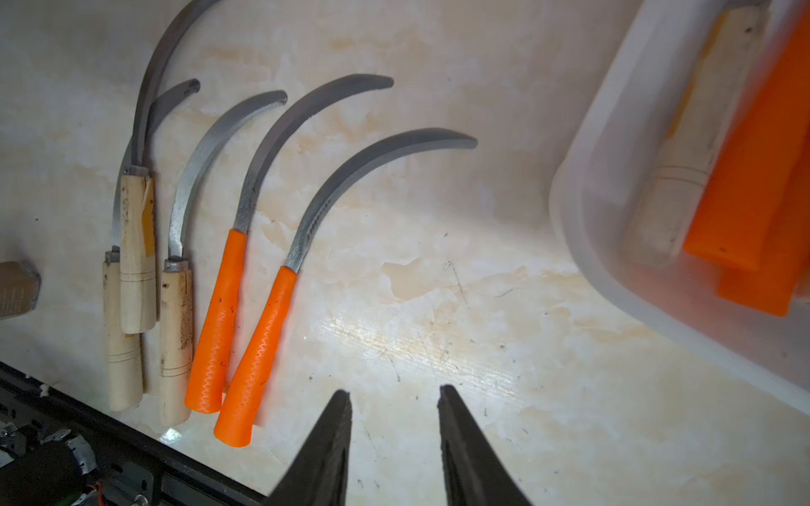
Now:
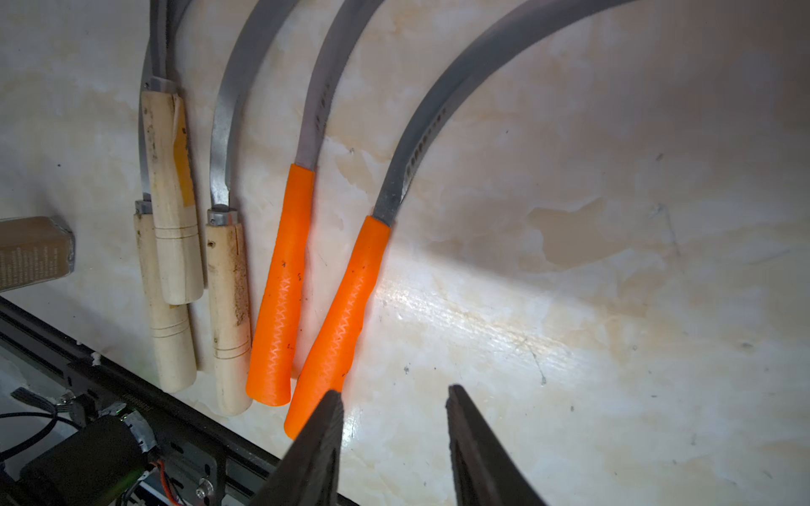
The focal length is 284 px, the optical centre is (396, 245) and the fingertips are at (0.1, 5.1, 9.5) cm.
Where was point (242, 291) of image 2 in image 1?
[187, 321]
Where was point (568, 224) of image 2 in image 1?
[403, 272]
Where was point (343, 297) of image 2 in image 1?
[263, 324]
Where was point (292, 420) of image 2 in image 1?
[222, 426]
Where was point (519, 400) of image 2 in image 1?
[384, 395]
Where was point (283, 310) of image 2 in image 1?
[218, 335]
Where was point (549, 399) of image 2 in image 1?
[403, 392]
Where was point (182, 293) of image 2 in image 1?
[138, 324]
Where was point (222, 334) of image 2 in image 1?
[168, 356]
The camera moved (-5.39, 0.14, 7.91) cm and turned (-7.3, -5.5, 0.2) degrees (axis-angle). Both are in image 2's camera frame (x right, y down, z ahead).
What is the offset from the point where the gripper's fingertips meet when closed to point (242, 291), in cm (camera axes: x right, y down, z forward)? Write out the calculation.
Same point in image 1: (187, 321)
Lens distortion: small
With the camera's turn undone = (187, 321) rotated by (7.3, 5.5, -0.2) degrees = (231, 281)
Shift in x = 231 - 242 = -11 px
Pixels from centre = 231 - 396 = -165 px
Depth = (focal length × move right - pixels from centre × move ahead) / shift = (284 × (-5.39) - (-165) × 7.91) / (-11) = (-1530.76 - (-1305.15)) / (-11) = -225.61 / (-11) = 20.5 cm
Right of the camera ≈ -11.1 cm
Down from the camera ≈ 3.1 cm
From the fingertips = (right, down, depth) - fingertips = (-11.1, 3.1, 20.5) - (0.1, 5.1, 9.5) = (-11.2, -2.0, 11.0) cm
Would the fingertips close on that exact spot? no
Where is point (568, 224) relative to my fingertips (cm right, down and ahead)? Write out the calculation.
Same point in image 1: (403, 272)
Lens distortion: small
With the camera's turn undone = (403, 272) rotated by (7.3, 5.5, -0.2) degrees = (430, 236)
Shift in x = 430 - 568 = -138 px
Pixels from centre = 430 - 396 = 34 px
Depth = (focal length × move right - pixels from centre × move ahead) / shift = (284 × (-5.39) - 34 × 7.91) / (-138) = (-1530.76 - 268.94) / (-138) = -1799.7 / (-138) = 13.0 cm
Right of the camera = (x - centre x) × depth / focal length = (568 - 396) × 13.0 / 284 = 7.9 cm
Down from the camera = (y - centre y) × depth / focal length = (224 - 245) × 13.0 / 284 = -1.0 cm
From the fingertips = (right, down, depth) - fingertips = (7.9, -1.0, 13.0) - (0.1, 5.1, 9.5) = (7.8, -6.1, 3.5) cm
Would the fingertips close on that exact spot? no
